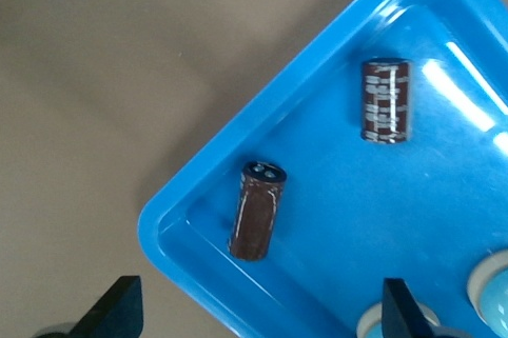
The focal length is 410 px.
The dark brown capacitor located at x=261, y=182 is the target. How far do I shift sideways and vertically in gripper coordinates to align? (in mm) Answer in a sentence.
To line the gripper up with the dark brown capacitor located at x=261, y=182 in its own frame, it should move 6 millimeters to the left and 32 millimeters up.
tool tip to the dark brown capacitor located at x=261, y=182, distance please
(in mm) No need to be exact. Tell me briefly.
Something like 93 millimeters.
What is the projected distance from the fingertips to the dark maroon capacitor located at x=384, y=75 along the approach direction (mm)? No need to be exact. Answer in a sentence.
The dark maroon capacitor located at x=384, y=75 is 68 millimeters ahead.
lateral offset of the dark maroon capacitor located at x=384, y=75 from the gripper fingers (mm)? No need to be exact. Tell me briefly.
From here, 63 millimeters to the right.
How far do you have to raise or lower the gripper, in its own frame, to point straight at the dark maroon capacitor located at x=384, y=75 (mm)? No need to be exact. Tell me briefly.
95 millimeters up in the tool frame.
